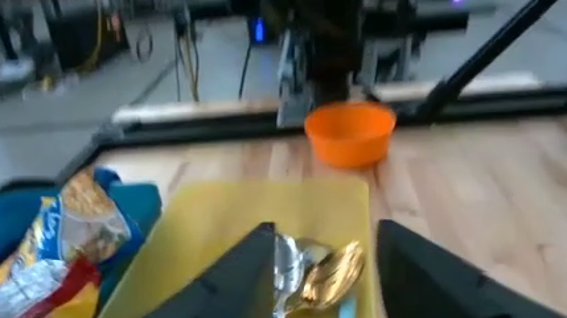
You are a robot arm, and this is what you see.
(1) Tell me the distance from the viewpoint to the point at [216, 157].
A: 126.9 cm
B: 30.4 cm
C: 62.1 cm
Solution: C: 62.1 cm
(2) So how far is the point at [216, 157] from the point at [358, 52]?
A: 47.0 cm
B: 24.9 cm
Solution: B: 24.9 cm
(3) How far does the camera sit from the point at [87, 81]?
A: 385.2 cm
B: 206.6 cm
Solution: A: 385.2 cm
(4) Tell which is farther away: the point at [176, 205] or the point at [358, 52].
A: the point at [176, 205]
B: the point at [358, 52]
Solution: B: the point at [358, 52]
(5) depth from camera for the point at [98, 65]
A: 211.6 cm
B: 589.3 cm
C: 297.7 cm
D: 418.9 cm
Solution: D: 418.9 cm
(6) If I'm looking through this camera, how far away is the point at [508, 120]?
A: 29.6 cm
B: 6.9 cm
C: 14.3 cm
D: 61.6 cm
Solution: D: 61.6 cm
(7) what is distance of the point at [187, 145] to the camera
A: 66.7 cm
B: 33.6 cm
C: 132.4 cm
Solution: A: 66.7 cm
